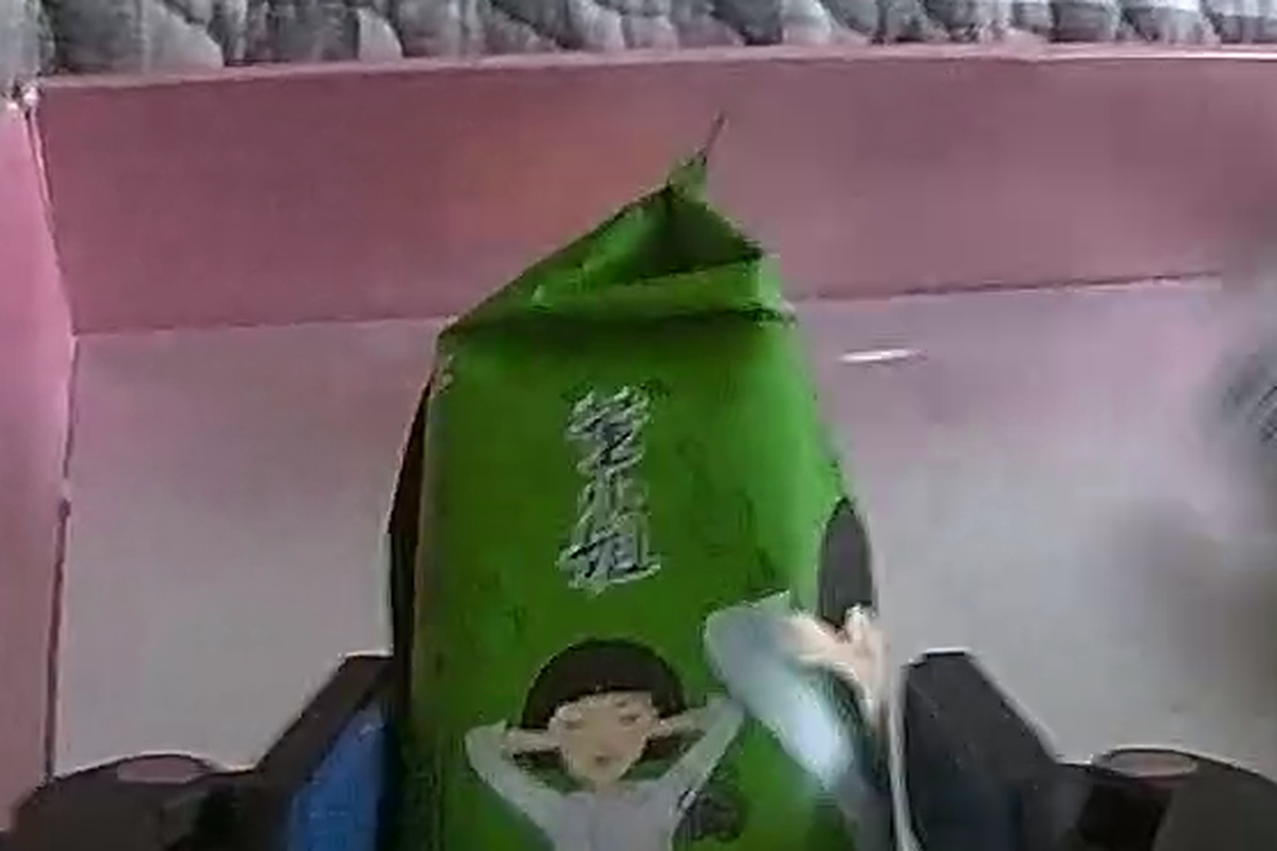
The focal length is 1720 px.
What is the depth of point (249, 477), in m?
0.221
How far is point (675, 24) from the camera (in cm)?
24.4
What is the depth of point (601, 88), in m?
0.219
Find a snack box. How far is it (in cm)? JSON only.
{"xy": [203, 293], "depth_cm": 23.1}
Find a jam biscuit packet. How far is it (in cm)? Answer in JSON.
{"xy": [650, 833], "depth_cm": 12.3}
